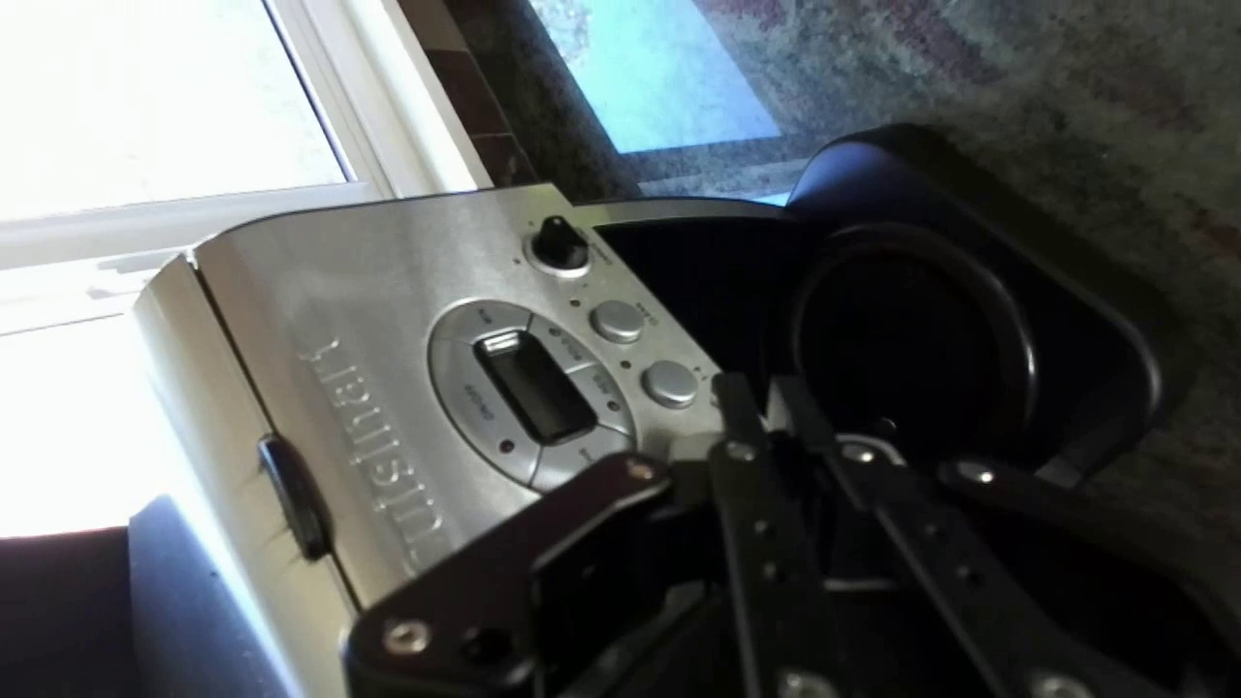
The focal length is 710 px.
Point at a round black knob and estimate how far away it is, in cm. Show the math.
Pixel: (557, 245)
Edges: (538, 231), (588, 260)
Apparent size = sqrt((588 - 538)**2 + (260 - 231)**2) = 58 px
Physical size ~ 1.6 cm
Distance = focal length * physical size / apparent size = 710 * 1.6 / 58 = 19.6 cm
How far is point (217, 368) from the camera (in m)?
0.161
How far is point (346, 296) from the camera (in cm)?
17.0
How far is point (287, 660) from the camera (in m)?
0.131
